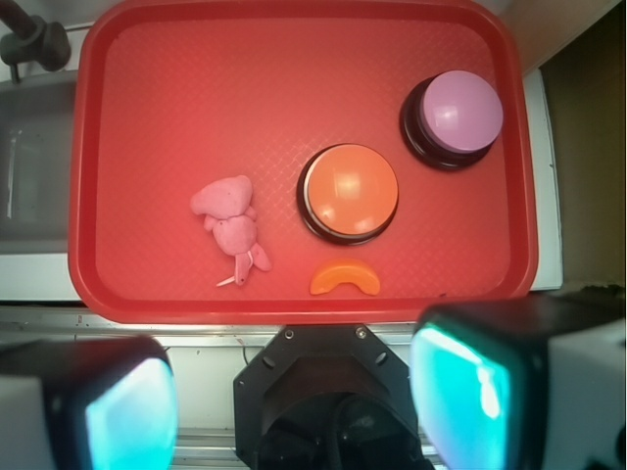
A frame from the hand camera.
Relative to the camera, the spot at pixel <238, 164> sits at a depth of 11 inches.
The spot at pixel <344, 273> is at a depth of 11 inches.
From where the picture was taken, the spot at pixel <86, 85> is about 11 inches away.
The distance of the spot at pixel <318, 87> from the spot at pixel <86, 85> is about 8 inches.
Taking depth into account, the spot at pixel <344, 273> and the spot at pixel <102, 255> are 8 inches apart.
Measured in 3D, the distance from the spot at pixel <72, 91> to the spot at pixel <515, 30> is 17 inches.
